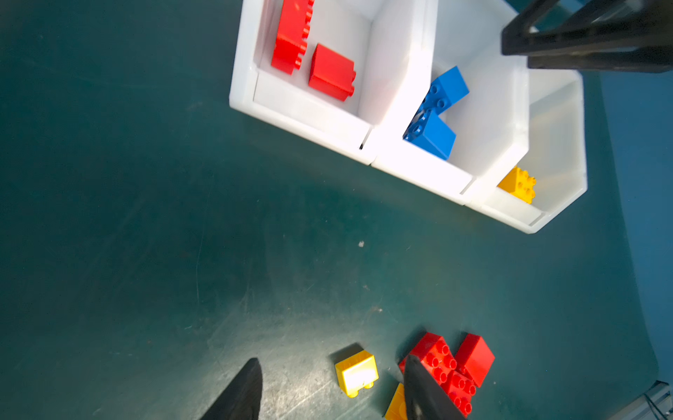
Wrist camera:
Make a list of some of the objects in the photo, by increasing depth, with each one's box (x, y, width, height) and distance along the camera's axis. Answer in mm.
1. red toy brick: [271, 0, 43, 75]; 188 mm
2. yellow toy brick: [335, 350, 44, 48]; 193 mm
3. white plastic bin: [230, 0, 207, 164]; 210 mm
4. red toy brick: [308, 44, 48, 57]; 215 mm
5. red toy brick: [399, 333, 58, 52]; 222 mm
6. red toy brick: [441, 371, 35, 31]; 223 mm
7. blue toy brick: [403, 110, 53, 50]; 225 mm
8. white plastic bin: [364, 0, 165, 204]; 234 mm
9. red toy brick: [456, 334, 39, 53]; 246 mm
10. blue toy brick: [419, 66, 50, 48]; 248 mm
11. yellow toy brick: [498, 167, 38, 37]; 268 mm
12. white plastic bin: [468, 70, 119, 163]; 278 mm

